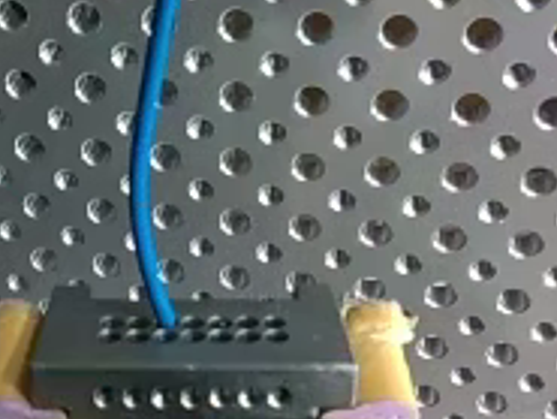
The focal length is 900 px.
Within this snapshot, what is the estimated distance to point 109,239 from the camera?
0.269 m

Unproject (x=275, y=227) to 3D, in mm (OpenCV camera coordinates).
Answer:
(-1, 5, 261)

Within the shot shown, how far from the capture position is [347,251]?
0.264 metres

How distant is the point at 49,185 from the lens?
0.260m

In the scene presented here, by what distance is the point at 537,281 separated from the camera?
0.264 metres

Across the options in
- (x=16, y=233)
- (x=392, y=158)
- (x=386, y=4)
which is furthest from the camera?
(x=16, y=233)

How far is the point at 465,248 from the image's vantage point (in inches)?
10.24

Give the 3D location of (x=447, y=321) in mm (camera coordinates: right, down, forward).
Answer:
(49, 33, 275)

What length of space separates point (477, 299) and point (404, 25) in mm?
86

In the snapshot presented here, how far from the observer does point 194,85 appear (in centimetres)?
23.9

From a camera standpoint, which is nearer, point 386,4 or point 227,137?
point 386,4

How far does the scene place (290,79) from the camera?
23.6 centimetres

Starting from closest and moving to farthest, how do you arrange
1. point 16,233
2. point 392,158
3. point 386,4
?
point 386,4
point 392,158
point 16,233

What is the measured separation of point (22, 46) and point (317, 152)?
84 millimetres

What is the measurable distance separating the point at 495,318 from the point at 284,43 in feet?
0.342

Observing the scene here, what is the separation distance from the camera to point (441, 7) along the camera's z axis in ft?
0.733

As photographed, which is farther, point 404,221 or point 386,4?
point 404,221

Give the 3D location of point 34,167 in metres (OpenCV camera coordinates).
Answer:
(-0.071, -0.012, 0.257)

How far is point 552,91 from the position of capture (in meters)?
0.233

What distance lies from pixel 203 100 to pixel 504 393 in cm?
13.1

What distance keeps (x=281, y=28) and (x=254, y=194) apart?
0.050 meters

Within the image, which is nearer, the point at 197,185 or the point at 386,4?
the point at 386,4

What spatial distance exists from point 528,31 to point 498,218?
5.4cm
